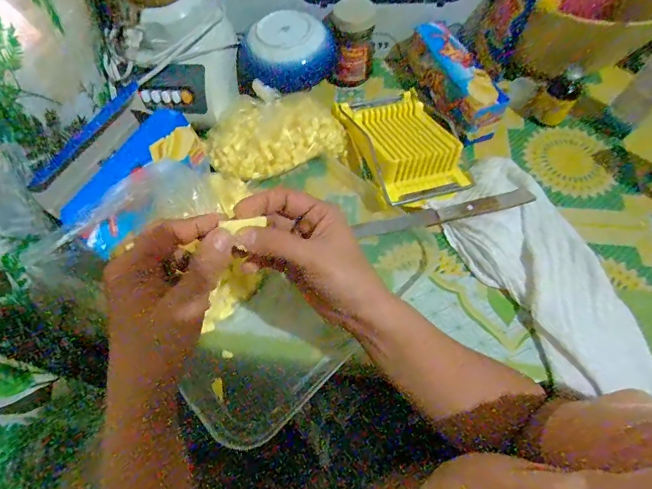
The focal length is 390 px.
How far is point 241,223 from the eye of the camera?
0.277 meters

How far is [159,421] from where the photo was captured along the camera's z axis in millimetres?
352

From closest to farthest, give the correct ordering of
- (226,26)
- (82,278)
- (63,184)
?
(82,278), (63,184), (226,26)

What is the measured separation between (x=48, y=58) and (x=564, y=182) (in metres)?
0.603

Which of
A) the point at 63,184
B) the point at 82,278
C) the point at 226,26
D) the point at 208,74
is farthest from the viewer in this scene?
the point at 226,26

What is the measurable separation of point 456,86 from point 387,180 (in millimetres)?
173

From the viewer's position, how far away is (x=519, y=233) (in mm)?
447

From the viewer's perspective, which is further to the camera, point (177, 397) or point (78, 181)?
point (78, 181)

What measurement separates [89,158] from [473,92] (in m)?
0.475

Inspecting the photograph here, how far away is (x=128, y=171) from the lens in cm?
40.0

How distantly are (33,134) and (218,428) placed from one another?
1.131 ft

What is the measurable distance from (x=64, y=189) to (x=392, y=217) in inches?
14.77

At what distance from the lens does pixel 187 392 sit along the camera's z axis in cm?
37.4

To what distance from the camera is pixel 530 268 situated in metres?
0.433

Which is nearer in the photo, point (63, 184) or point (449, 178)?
point (63, 184)

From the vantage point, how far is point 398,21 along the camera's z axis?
0.591 m

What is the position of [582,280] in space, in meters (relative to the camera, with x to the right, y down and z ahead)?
(0.270, 0.038, 0.425)

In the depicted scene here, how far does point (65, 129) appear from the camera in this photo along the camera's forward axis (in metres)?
0.408

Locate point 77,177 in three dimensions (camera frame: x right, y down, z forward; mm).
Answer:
(-283, -76, 430)

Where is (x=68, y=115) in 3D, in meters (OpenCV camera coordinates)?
(-0.278, -0.139, 0.407)

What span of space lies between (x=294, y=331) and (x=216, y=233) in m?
0.188

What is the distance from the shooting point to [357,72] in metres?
0.571

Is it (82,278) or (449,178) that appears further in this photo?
(449,178)
